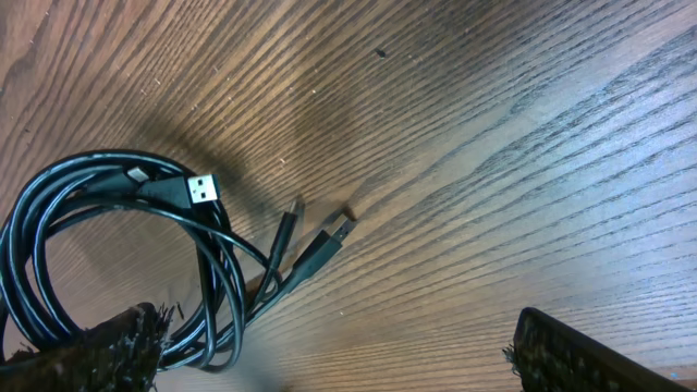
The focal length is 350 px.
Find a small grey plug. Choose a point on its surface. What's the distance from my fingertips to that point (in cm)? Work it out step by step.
Where the fingertips would meet: pixel (344, 323), depth ~ 9.5 cm
Small grey plug: pixel (202, 184), depth ~ 16.2 cm
Ahead = object depth - fingertip depth = 16.2 - 9.5 = 6.7 cm
Right of the fingertips ~ -6.6 cm
Down from the fingertips ~ -3.9 cm
Straight-line distance = sqrt(ahead**2 + right**2 + down**2) = sqrt(6.7**2 + (-6.6)**2 + (-3.9)**2) = 10.2 cm
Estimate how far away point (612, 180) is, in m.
0.135
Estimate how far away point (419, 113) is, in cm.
14.0
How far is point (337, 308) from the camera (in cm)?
24.4
